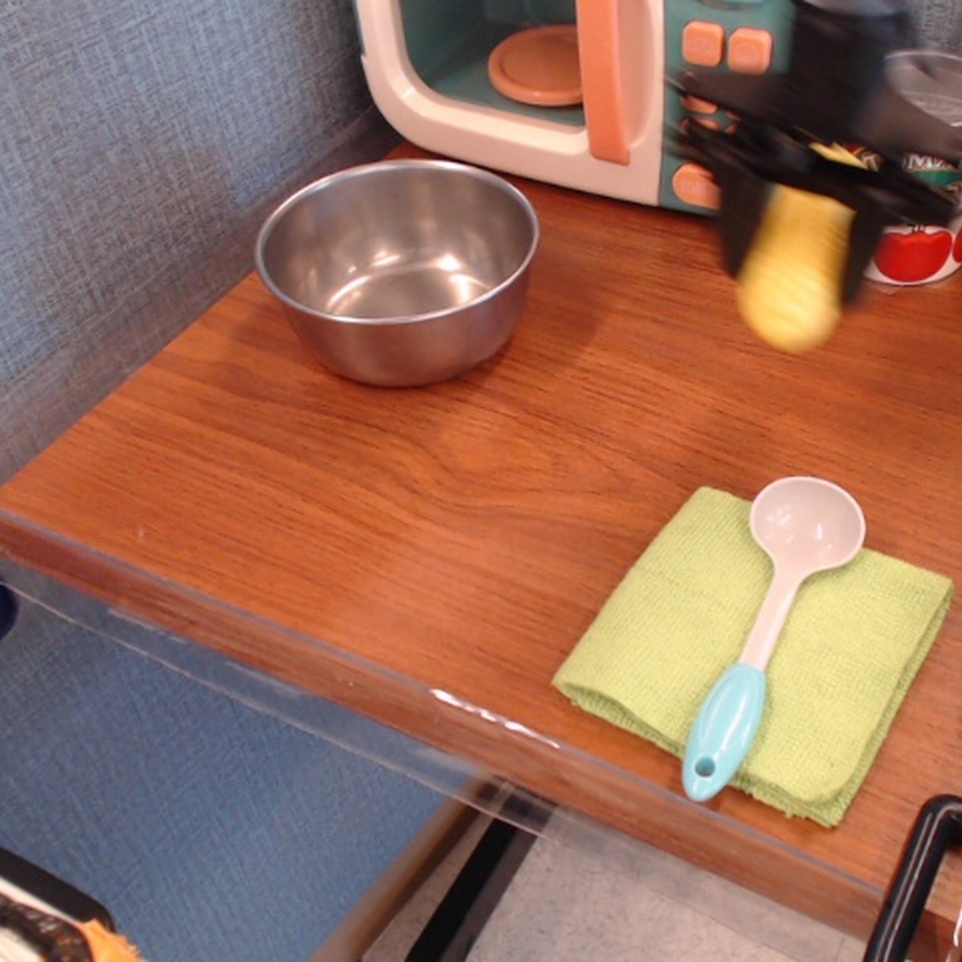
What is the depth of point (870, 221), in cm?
39.4
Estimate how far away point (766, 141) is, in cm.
41.0
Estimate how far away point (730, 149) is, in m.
0.400
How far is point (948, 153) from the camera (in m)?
0.377
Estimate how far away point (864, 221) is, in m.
0.395
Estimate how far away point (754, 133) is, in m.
0.401
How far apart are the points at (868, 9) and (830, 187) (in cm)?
7.0
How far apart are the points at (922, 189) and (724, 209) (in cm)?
6.6
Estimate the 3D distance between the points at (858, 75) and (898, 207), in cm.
4.4
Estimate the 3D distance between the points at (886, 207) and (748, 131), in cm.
5.3
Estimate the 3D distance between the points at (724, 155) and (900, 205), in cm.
6.0
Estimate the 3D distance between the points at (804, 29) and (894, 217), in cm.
6.6
